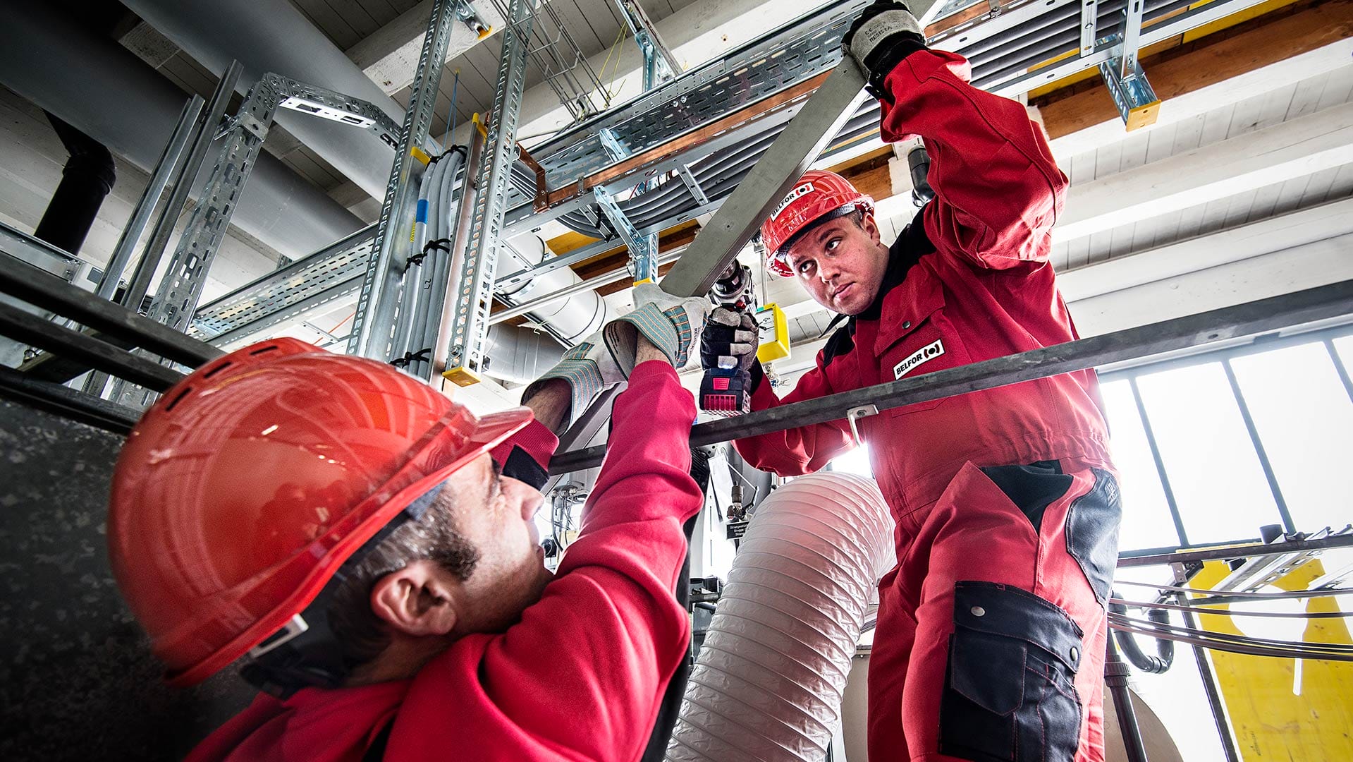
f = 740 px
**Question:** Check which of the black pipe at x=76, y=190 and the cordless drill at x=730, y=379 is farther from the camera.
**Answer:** The black pipe is the more distant one.

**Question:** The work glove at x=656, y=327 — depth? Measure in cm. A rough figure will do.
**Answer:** Around 95 cm.

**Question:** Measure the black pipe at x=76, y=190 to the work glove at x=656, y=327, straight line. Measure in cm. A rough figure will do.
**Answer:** ~237 cm

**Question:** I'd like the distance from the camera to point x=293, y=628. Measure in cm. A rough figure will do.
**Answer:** It's about 58 cm away.

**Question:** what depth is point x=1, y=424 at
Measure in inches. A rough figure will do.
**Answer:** Close to 26 in.

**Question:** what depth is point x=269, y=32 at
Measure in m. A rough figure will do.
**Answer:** Looks like 1.68 m.

